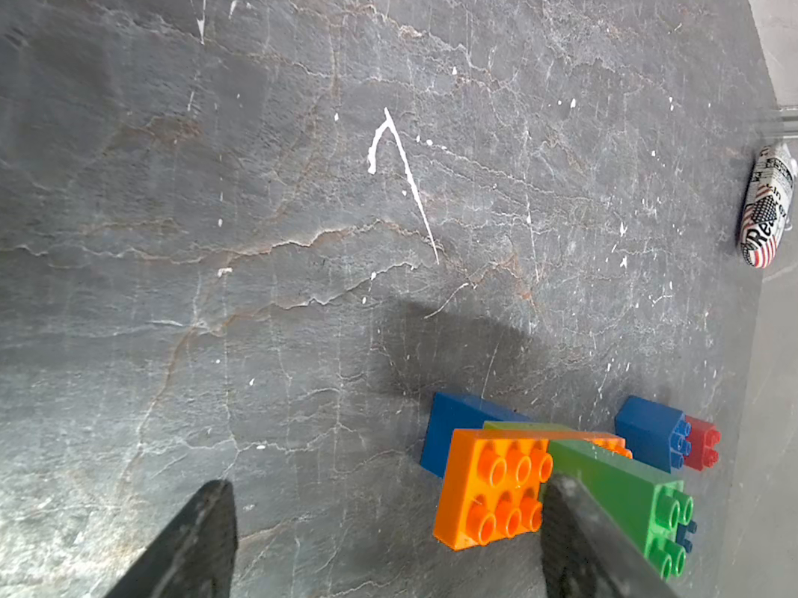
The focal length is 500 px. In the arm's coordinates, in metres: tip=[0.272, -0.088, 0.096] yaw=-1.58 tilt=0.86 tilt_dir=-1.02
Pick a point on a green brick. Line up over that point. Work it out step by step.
Green brick: at (627, 490)
Going straight down, the gripper lands at: (200, 395)
Gap right in the image ≈ 0.107 m
Gap up in the image ≈ -0.036 m
Image right, in the arm's axes = (cos(yaw), sin(yaw)) = (cos(-1.58), sin(-1.58)) = (-0.009, -1.000)
Image up, in the arm's axes = (-sin(yaw), cos(yaw)) = (1.000, -0.009)
Move = gap right * image right + gap up * image up = 0.107 * (-0.009, -1.000) + (-0.036) * (1.000, -0.009) = (-0.037, -0.107) m
Goal = tip + move = (0.272, -0.088) + (-0.037, -0.107) = (0.235, -0.195) m
Distance to move = sqrt((-0.037)^2 + (-0.107)^2) = 0.113 m
Already lined up (within 0.02 m)? 0.113 >= 0.02, so no
